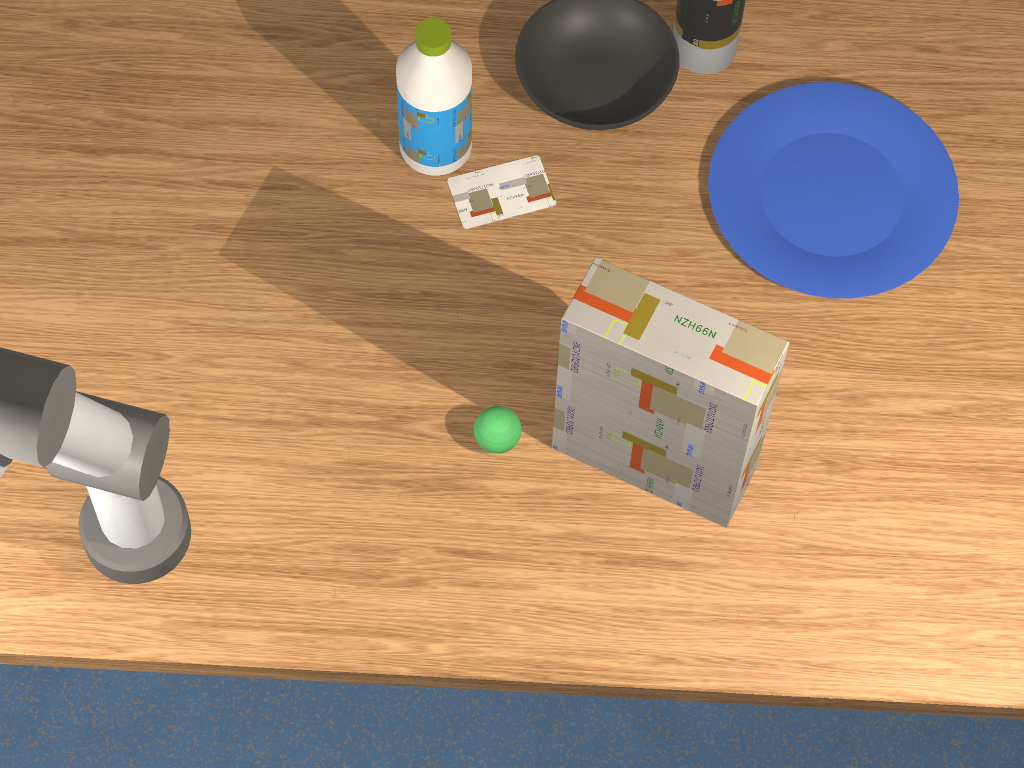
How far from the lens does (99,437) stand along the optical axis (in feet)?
5.553

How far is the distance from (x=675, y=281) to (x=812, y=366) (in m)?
0.141

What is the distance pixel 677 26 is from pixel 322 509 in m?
0.547

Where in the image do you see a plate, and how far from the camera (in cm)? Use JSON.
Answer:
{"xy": [833, 190], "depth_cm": 213.4}

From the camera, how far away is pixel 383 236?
211.1 centimetres

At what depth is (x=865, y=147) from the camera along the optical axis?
2.154 meters

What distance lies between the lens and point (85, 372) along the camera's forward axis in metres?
2.048

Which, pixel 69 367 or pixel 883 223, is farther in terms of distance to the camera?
pixel 883 223

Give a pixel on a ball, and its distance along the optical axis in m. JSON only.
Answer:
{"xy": [497, 429], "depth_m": 1.988}

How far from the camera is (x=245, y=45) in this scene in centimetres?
219.6

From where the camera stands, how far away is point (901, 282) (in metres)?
2.082

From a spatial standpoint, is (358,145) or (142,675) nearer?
(358,145)

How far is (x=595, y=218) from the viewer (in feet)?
6.962

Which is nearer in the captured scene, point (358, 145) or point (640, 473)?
point (640, 473)

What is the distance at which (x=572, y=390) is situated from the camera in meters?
1.909

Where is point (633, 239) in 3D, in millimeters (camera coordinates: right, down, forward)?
(107, -127, 2113)

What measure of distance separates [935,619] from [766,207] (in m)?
0.402

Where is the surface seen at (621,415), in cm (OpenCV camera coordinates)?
(8.7, 2.5, 190.6)

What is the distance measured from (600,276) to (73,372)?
45.2cm
